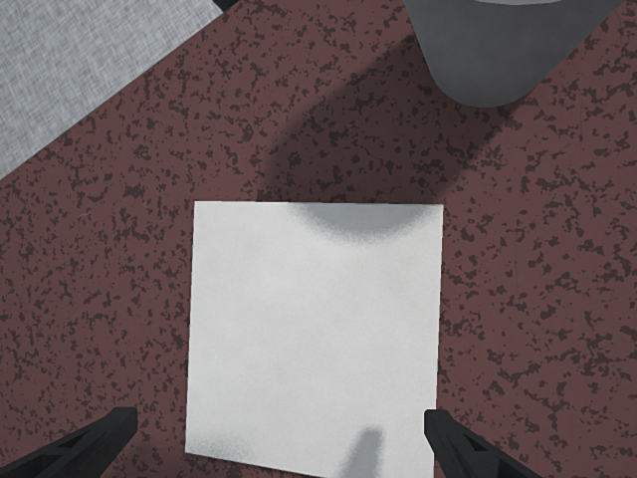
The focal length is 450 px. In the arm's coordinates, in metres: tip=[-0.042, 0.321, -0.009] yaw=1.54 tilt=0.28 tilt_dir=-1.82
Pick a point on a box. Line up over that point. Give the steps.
Box: at (315, 336)
Spot straight below the gripper: (326, 370)
Error right in the picture ≈ -0.005 m
Error up in the picture ≈ 0.015 m
Picture right, in the arm's axes = (cos(yaw), sin(yaw)) = (cos(1.54), sin(1.54)) = (0.031, 1.000)
Picture up, in the arm's axes = (-sin(yaw), cos(yaw)) = (-1.000, 0.031)
Move = error right × picture right + error up × picture up = -0.005 × (0.031, 1.000) + 0.015 × (-1.000, 0.031) = (-0.015, -0.005) m
New position = tip + move = (-0.042, 0.321) + (-0.015, -0.005) = (-0.057, 0.316) m
Length of the move = √((-0.015)² + (-0.005)²) = 0.016 m
Already lined up (within 0.02 m)? 0.016 < 0.02, so yes
